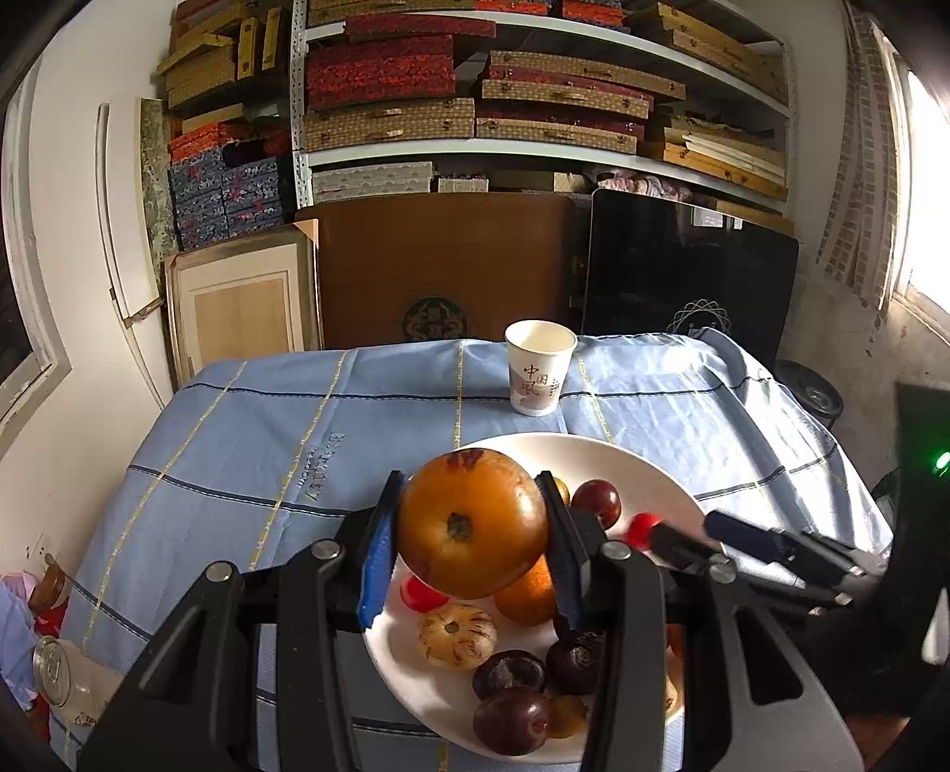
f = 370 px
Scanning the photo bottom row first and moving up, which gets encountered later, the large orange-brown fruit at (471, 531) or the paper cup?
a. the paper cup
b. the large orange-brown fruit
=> a.
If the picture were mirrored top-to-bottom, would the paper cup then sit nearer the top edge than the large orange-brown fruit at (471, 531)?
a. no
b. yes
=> a.
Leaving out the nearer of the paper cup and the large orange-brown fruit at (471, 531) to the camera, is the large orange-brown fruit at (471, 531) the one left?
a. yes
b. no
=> b.
